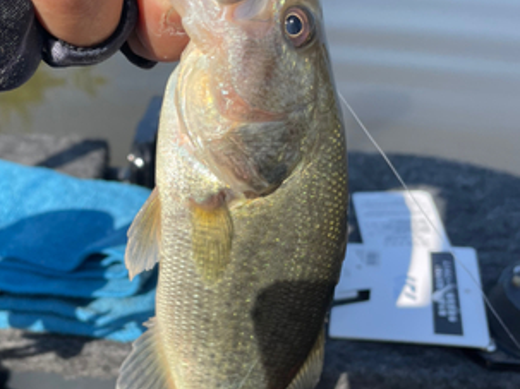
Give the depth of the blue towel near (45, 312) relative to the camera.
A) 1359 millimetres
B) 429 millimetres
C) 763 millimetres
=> B
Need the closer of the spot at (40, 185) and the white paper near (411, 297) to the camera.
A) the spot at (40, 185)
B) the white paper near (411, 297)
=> B
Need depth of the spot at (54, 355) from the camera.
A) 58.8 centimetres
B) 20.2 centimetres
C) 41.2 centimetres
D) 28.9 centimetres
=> C
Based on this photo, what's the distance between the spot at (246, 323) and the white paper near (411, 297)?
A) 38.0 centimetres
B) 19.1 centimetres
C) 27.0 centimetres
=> B
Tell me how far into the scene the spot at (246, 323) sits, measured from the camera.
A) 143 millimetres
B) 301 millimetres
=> B
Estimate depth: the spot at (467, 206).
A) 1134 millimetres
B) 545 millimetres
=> B
